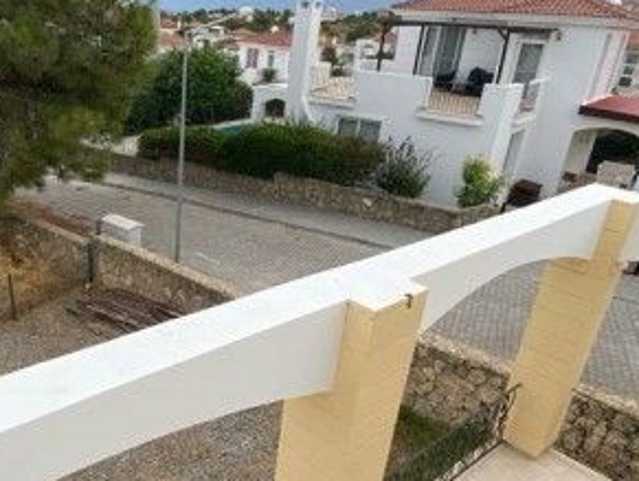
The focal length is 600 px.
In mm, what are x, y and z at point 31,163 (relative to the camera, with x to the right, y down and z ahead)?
(-6333, -1711, 12383)

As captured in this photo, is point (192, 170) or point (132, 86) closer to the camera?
point (132, 86)

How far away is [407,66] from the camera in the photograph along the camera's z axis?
22.0m

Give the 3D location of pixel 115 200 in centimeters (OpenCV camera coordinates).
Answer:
(-708, -138, 1985)

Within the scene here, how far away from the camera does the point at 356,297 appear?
4091 millimetres

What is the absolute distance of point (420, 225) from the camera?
18184mm

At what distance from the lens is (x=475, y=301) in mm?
13626

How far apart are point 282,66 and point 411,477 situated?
3857 cm

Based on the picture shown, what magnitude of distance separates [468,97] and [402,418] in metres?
12.7

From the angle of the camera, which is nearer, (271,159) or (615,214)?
(615,214)

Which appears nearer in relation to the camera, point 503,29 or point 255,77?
point 503,29

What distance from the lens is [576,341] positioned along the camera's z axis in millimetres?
7812

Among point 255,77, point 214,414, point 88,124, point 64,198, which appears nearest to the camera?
point 214,414

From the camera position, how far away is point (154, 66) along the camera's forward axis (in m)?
14.7

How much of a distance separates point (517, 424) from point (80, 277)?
9315 millimetres

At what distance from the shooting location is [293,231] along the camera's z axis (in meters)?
17.6

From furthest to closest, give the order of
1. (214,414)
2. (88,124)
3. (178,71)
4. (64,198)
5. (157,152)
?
(178,71), (157,152), (64,198), (88,124), (214,414)

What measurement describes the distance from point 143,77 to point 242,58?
3092 centimetres

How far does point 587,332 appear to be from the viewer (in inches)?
305

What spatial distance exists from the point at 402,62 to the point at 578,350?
1612cm

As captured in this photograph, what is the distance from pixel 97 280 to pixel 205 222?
17.2 feet

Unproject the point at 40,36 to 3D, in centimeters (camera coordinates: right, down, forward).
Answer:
(-566, -414, 1155)

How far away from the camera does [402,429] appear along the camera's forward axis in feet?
32.0
